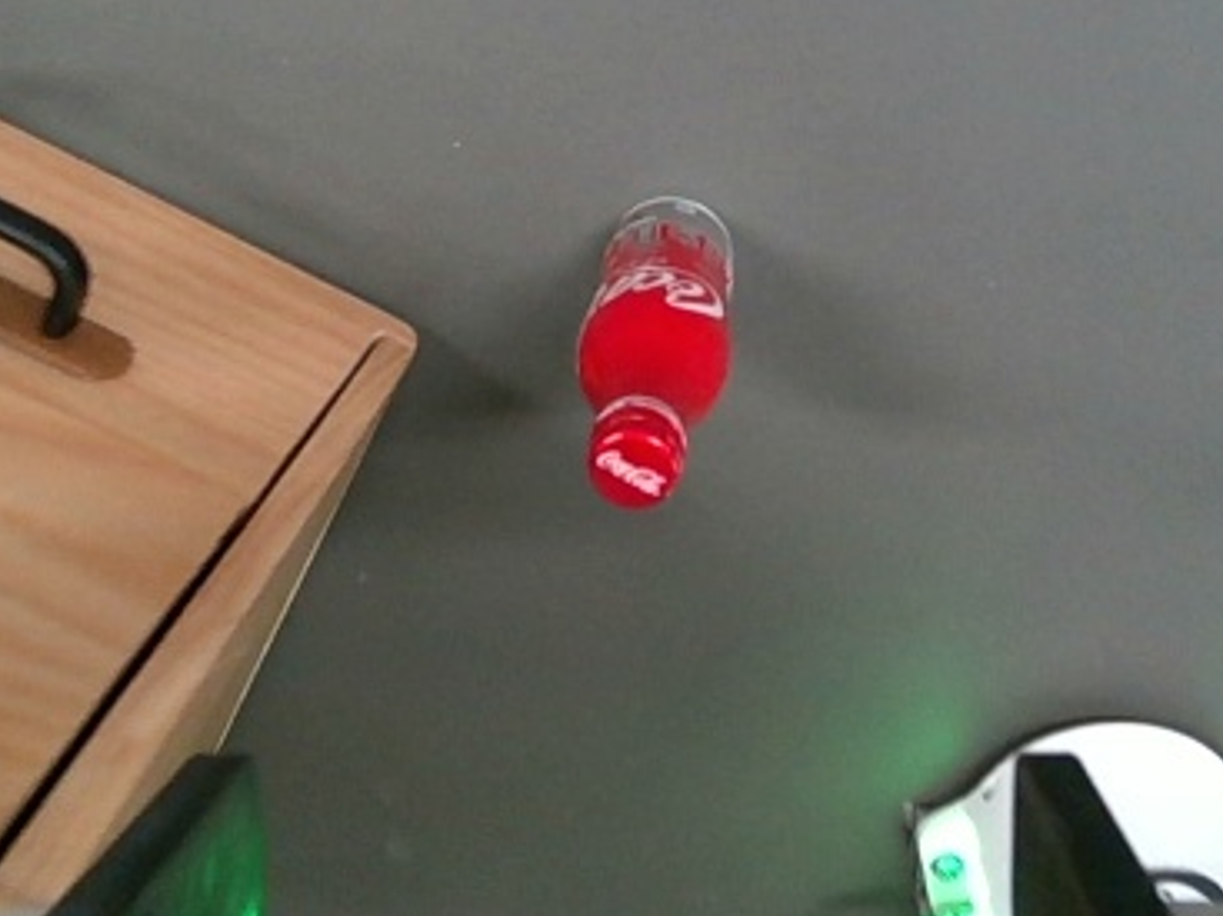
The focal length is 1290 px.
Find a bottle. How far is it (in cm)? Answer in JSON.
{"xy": [654, 351], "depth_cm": 41.4}
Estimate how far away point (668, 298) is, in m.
0.434
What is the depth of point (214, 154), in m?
0.528
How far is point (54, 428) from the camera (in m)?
0.377
